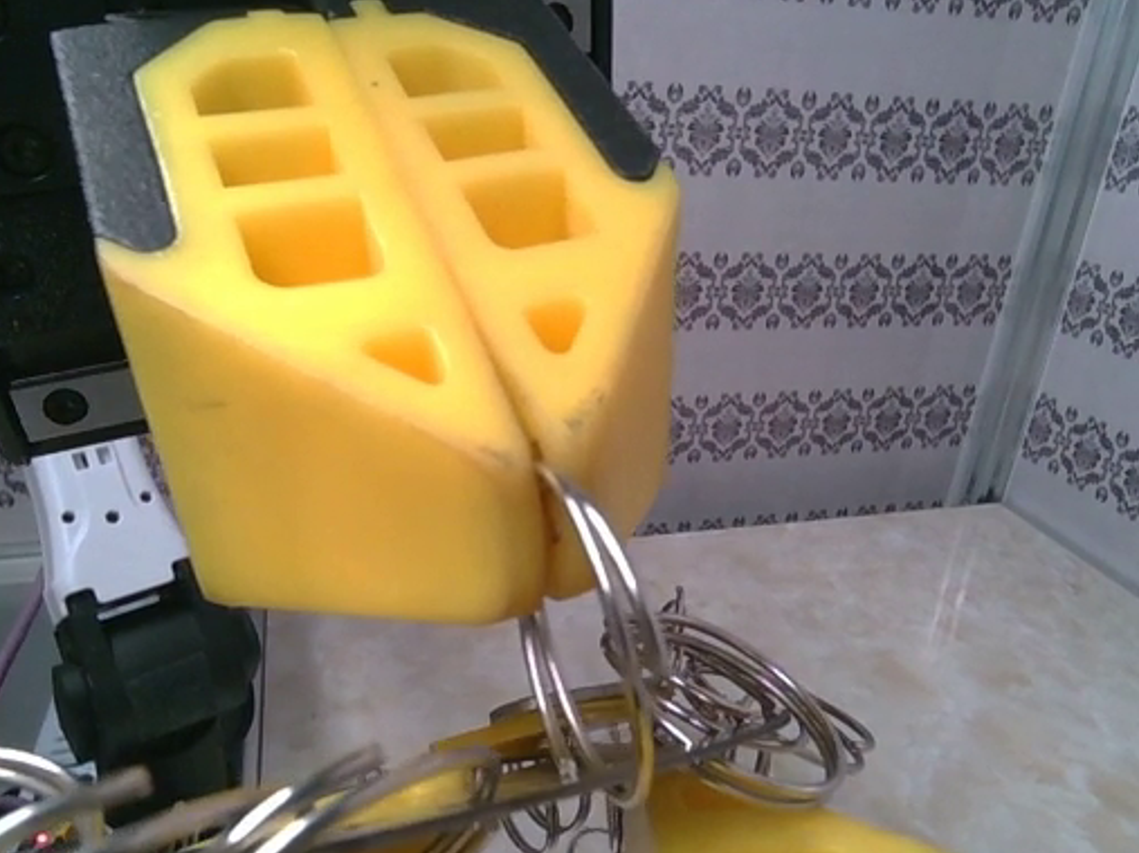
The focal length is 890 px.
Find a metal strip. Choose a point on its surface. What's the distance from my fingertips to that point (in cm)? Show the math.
Where the fingertips would meet: at (552, 796), depth ~ 9.3 cm
Metal strip: at (1063, 212), depth ~ 81.3 cm
Ahead = object depth - fingertip depth = 81.3 - 9.3 = 72.0 cm
Right of the fingertips ~ 48.0 cm
Down from the fingertips ~ -26.8 cm
Straight-line distance = sqrt(ahead**2 + right**2 + down**2) = sqrt(72.0**2 + 48.0**2 + (-26.8)**2) = 90.6 cm
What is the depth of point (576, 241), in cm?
7.4
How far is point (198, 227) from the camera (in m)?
0.069
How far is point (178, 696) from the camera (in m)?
0.396
